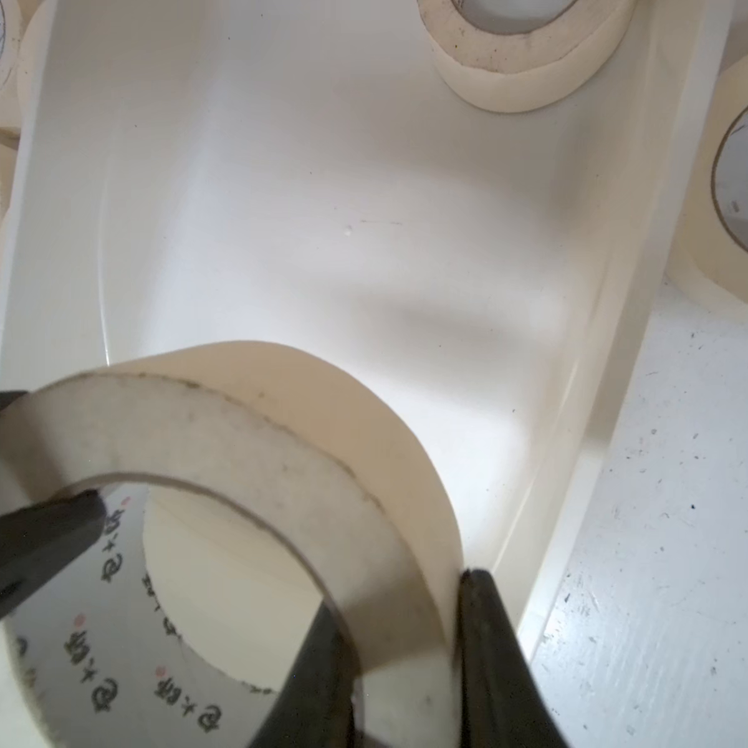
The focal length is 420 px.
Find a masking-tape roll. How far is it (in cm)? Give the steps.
Location: (504, 71)
Edges: (434, 56), (609, 56)
Size in pixels = 609 − 434 = 175 px
Physical size ≈ 9.5 cm
Depth = focal length × physical size / size in pixels = 420 × 9.5 / 175 = 22.8 cm
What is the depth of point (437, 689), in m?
0.072
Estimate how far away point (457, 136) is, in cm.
25.7
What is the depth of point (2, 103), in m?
0.318
